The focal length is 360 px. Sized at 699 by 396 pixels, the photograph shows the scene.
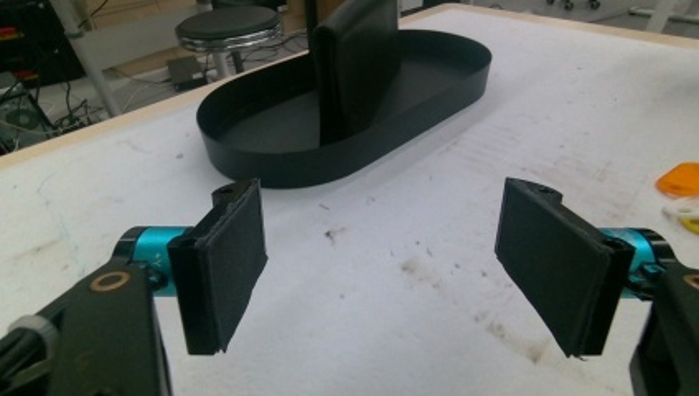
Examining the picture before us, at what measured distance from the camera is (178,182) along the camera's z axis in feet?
0.862

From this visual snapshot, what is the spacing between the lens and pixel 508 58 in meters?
0.415

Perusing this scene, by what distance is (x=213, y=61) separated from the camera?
2.052 metres

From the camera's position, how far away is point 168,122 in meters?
0.337

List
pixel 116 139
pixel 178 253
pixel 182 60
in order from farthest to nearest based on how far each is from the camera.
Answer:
1. pixel 182 60
2. pixel 116 139
3. pixel 178 253

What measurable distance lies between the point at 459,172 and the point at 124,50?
5.619 ft

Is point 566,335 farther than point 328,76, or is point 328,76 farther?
point 328,76

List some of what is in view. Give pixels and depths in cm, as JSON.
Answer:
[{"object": "tray", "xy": [272, 170], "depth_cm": 23.9}]

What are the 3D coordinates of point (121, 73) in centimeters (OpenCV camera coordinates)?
(-135.2, -73.6, 209.9)

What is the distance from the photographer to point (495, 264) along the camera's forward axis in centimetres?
19.2

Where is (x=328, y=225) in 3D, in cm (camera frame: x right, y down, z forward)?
(-1.3, 1.7, 22.1)

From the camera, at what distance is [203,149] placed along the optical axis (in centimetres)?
29.5

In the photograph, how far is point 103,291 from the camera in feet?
0.205

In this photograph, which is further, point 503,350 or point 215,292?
point 503,350

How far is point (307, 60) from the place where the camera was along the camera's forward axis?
0.364 meters

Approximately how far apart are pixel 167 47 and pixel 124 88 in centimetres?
58.1

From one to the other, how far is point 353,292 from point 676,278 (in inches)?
5.31

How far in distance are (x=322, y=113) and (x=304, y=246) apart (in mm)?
95
